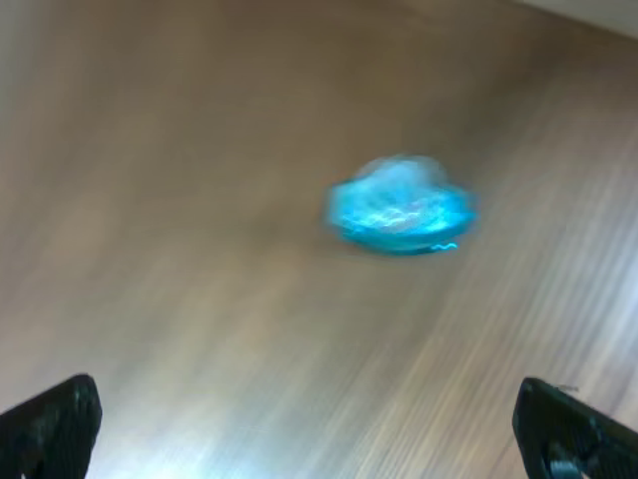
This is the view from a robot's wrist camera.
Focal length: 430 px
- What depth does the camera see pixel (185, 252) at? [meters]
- about 0.381 meters
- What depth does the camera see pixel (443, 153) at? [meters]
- about 0.353 meters
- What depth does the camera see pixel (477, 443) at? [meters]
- about 0.326 meters
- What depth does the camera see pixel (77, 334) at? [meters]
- about 0.390 meters
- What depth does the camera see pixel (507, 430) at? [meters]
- about 0.324 meters
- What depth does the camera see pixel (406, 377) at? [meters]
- about 0.339 meters
